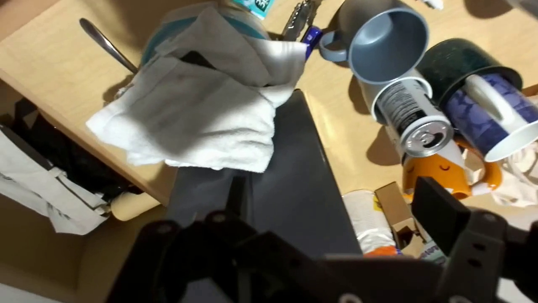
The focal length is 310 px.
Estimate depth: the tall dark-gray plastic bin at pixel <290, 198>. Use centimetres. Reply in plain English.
The tall dark-gray plastic bin at pixel <290, 198> is at a depth of 32.3 centimetres.

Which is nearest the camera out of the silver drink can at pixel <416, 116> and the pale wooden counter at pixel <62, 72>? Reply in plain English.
Depth-wise, of the silver drink can at pixel <416, 116> and the pale wooden counter at pixel <62, 72>, the nearer is the silver drink can.

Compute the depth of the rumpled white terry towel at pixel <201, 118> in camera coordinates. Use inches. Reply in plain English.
Relative to the camera, the rumpled white terry towel at pixel <201, 118> sits at a depth of 13.7 inches.

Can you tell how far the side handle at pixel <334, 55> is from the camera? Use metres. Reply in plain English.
The z-distance from the camera to the side handle at pixel <334, 55> is 0.356 metres.

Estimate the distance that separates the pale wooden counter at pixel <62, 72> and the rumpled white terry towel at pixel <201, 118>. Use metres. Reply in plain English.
The real-world distance between the pale wooden counter at pixel <62, 72> and the rumpled white terry towel at pixel <201, 118> is approximately 0.238 metres.

